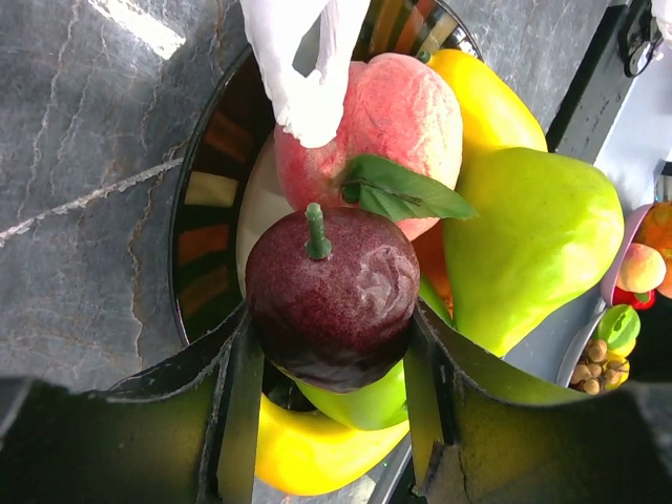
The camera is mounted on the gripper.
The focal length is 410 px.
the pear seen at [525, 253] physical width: 7 cm.
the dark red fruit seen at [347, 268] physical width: 5 cm.
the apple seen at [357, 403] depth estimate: 16 cm.
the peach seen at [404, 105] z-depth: 13 cm.
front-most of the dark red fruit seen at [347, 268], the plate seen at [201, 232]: The dark red fruit.
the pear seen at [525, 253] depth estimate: 14 cm.
